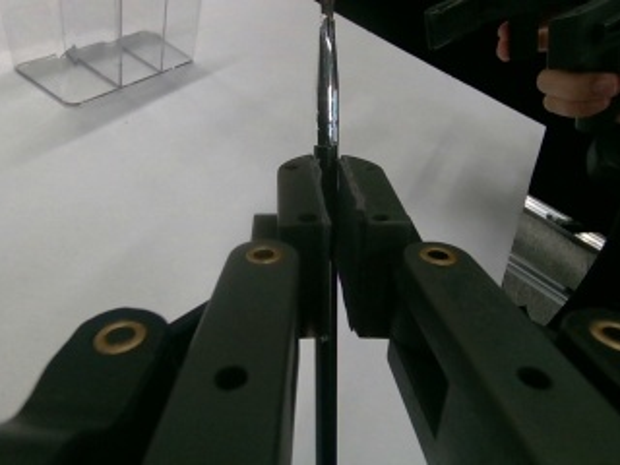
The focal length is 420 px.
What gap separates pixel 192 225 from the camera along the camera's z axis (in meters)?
0.248

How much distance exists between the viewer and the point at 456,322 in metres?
0.062

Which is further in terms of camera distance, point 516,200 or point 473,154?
point 473,154

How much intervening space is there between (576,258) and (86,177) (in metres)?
1.695

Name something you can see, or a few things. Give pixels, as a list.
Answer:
- pen (328, 88)

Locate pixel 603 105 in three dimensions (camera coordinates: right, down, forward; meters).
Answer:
(0.197, -0.085, 0.283)

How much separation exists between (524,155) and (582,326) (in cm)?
45.6

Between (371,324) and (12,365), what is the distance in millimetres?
162

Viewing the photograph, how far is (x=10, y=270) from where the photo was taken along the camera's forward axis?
7.71 inches

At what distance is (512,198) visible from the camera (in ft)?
1.289

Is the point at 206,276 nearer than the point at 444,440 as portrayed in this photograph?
No

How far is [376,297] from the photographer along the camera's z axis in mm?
89

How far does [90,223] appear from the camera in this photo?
227 millimetres

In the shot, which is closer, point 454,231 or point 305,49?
point 454,231

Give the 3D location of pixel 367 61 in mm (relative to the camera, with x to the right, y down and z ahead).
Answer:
(66, -198, 486)

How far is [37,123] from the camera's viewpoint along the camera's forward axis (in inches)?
10.34

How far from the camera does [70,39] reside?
0.249 m

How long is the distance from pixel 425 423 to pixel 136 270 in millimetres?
182
